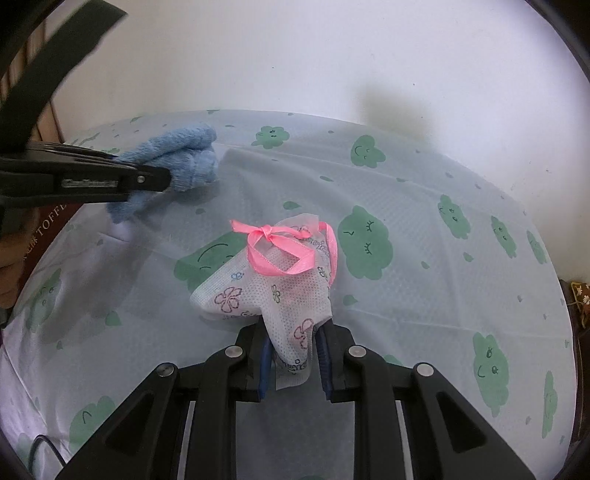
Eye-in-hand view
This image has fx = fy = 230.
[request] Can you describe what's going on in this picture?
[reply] A black two-fingered gripper is reaching toward a small white floral-patterned fabric item tied with a pink bow. It sits on a pale sheet printed with green smiling shapes, with a folded blue cloth further back. Another dark gripper-like device comes in from the left, with part of a hand visible at the edge.
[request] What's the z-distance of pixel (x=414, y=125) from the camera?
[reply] 25.7 cm.
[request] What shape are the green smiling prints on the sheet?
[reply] Many of them are shaped like puffy, rounded clouds.
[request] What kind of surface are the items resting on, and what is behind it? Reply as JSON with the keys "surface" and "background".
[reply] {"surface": "pale sheet with green printed shapes", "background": "plain white wall"}
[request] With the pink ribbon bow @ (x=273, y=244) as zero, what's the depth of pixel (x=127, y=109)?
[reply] 23.7 cm.
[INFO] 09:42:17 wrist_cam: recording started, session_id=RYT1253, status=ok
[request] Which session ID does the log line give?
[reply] RYT1253
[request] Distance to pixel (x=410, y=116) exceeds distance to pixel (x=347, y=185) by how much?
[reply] 4.3 cm.
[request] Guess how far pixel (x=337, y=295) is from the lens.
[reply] 13.4 cm.
